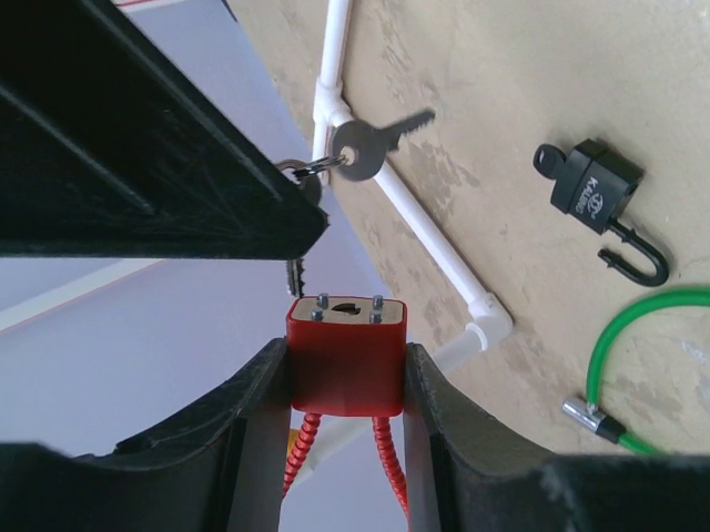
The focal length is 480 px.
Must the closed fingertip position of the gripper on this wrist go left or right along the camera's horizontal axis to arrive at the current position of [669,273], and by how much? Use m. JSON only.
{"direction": "right", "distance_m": 0.227}

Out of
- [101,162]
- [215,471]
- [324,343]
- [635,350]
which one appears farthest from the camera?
[635,350]

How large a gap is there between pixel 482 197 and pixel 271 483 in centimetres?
42.0

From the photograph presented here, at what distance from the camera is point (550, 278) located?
1.450ft

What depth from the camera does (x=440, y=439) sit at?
0.242 ft

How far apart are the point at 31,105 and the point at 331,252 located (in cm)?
72.2

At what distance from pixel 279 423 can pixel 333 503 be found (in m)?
0.677

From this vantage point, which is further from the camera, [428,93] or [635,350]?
[428,93]

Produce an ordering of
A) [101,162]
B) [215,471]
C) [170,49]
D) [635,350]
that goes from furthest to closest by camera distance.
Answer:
[170,49], [635,350], [101,162], [215,471]

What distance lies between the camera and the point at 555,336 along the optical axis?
1.538 ft

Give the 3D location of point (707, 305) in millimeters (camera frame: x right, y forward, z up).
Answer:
(240, 312, -27)

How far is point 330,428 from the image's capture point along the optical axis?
16.57 inches

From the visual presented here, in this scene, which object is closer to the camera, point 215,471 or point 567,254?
point 215,471

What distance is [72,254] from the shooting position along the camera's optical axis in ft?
0.315

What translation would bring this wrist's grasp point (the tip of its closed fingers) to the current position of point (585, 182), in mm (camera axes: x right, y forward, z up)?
(167, 185, 85)

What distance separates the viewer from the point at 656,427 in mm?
404

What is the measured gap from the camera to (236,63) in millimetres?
863

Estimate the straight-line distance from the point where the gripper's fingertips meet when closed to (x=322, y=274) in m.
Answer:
0.649

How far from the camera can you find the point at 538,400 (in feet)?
1.776

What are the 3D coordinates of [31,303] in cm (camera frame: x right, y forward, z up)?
(-42.7, 64.3, -4.9)

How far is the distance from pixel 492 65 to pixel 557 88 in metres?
0.068

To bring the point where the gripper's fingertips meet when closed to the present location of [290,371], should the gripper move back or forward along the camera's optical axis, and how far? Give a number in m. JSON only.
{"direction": "back", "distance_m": 0.020}

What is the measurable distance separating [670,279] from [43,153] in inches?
14.88

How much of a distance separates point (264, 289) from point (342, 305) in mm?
642

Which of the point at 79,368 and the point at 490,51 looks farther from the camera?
the point at 79,368

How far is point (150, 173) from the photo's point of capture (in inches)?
3.85

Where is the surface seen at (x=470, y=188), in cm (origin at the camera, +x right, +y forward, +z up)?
(12.0, 48.8, 8.0)
